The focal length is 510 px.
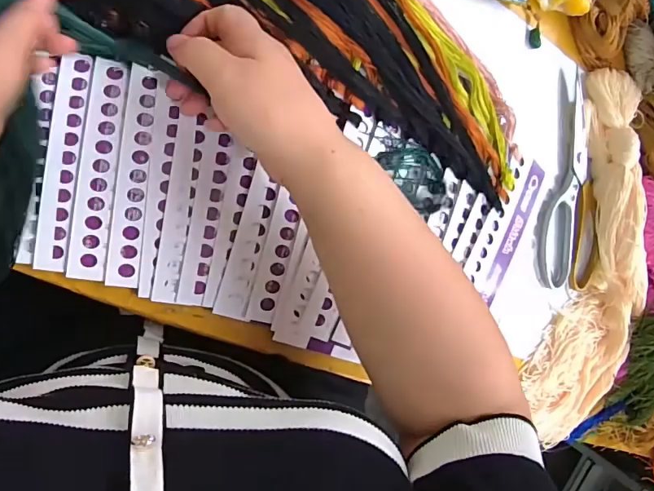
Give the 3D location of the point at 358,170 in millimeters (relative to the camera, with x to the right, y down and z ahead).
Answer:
(19, -42, 285)

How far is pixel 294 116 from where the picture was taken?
282 mm

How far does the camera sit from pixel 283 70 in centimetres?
29.0

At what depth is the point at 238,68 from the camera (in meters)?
0.276

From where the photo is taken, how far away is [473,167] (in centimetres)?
42.5

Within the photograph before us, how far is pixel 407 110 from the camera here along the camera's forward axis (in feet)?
1.293

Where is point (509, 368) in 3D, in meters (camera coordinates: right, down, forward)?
(0.124, 0.075, 0.309)

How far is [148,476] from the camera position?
207 mm

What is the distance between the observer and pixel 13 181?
0.925 feet

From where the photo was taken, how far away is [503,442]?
28.0 centimetres

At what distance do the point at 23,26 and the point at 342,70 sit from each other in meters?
0.230

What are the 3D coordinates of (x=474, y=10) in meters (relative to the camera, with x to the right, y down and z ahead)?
(0.159, -0.216, 0.438)

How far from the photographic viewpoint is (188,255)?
1.166 ft
